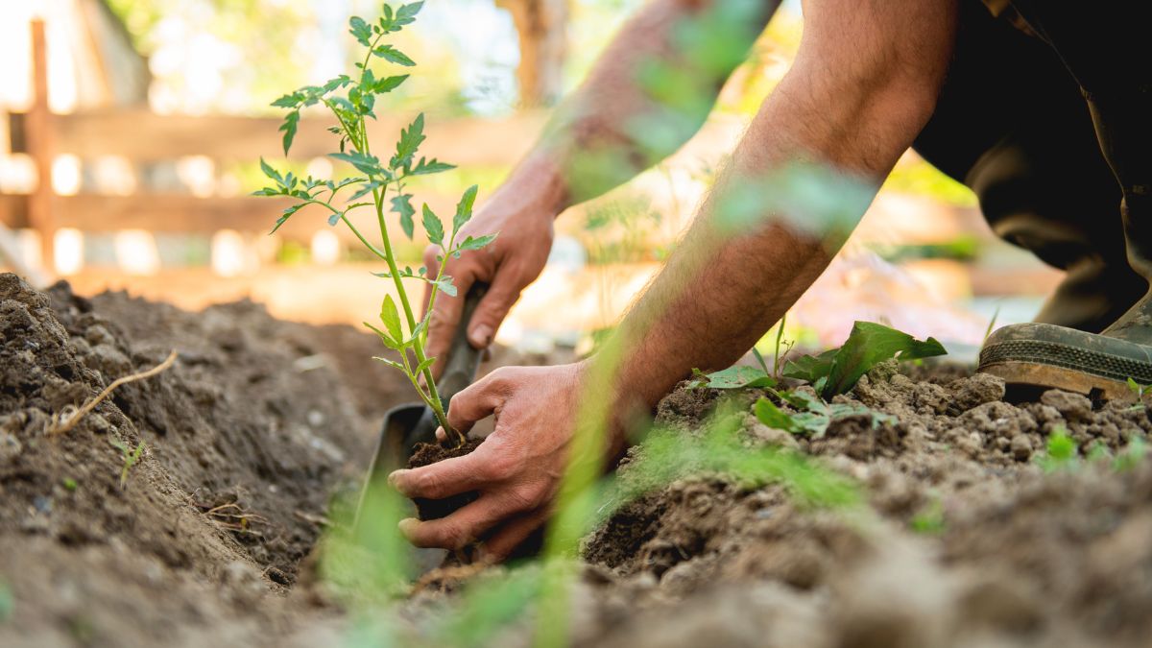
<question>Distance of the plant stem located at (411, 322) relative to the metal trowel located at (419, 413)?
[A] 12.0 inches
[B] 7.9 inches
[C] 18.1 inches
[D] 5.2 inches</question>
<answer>[B] 7.9 inches</answer>
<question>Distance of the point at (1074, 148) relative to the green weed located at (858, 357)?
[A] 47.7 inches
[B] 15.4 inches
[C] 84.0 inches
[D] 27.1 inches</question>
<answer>[B] 15.4 inches</answer>
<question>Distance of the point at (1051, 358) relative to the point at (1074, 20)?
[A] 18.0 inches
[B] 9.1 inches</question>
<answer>[B] 9.1 inches</answer>
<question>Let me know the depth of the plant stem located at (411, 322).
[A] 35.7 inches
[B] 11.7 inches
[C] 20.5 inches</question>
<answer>[A] 35.7 inches</answer>
